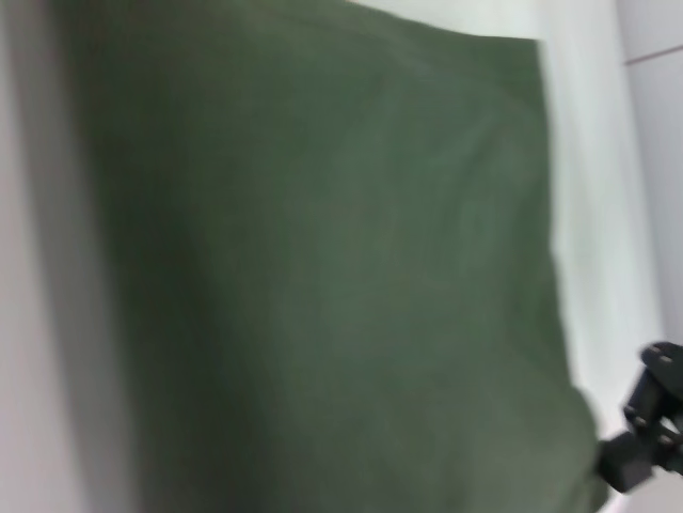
Comparing pixel <95, 39> and pixel <598, 71>, the smaller distance from the camera belongs to pixel <95, 39>.
Compared with pixel <604, 258>, pixel <681, 243> is farther from the lens by 21.2 cm.
Of pixel <584, 310> and pixel <586, 47>, the one farther from the camera is pixel <586, 47>.
The z-distance from the camera to pixel <594, 67> is 61.0 cm.
